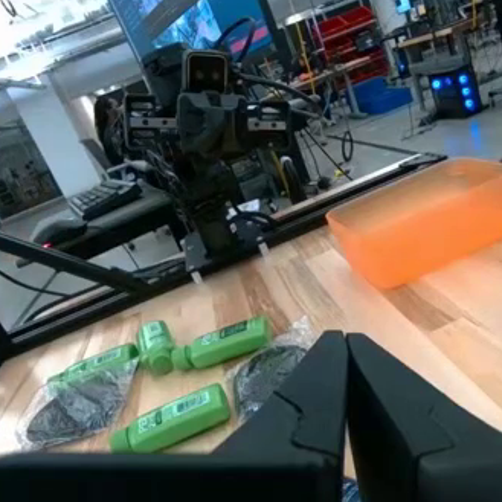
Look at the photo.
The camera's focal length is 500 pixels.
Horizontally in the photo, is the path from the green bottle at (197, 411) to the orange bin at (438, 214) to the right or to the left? right
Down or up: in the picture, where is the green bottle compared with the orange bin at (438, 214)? down
